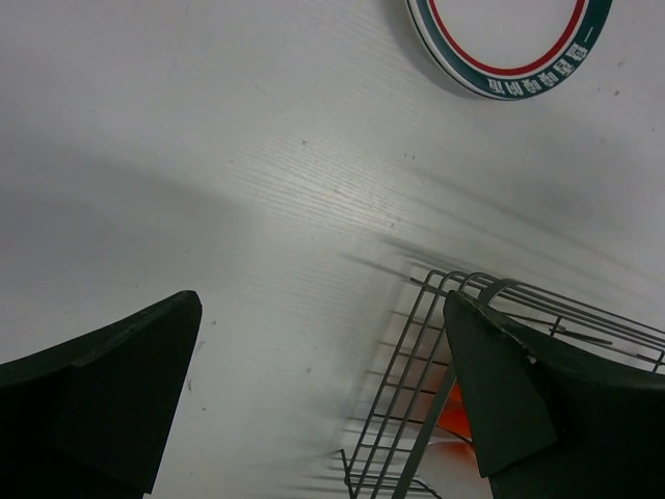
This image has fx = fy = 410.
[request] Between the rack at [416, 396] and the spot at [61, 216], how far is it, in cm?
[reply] That's roughly 28.9 cm.
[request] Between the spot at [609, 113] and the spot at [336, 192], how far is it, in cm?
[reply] That's roughly 29.9 cm.
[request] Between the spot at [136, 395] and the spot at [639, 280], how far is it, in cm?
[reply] That's roughly 54.3 cm.
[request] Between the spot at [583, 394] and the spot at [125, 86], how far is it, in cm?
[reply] That's roughly 28.9 cm.
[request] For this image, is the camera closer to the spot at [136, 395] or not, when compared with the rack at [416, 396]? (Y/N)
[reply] Y
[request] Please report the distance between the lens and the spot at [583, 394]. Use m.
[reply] The spot at [583, 394] sits about 0.065 m away.
